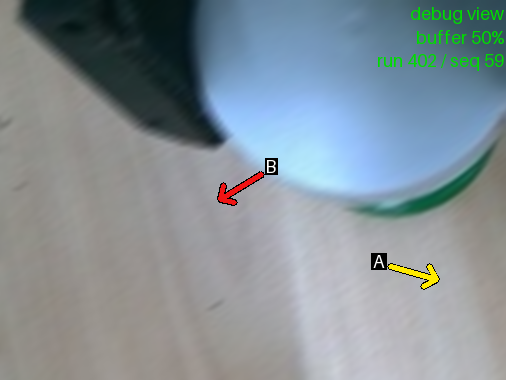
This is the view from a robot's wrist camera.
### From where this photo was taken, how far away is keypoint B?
16.6 cm

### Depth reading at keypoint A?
15.3 cm

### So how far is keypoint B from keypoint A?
4.9 cm

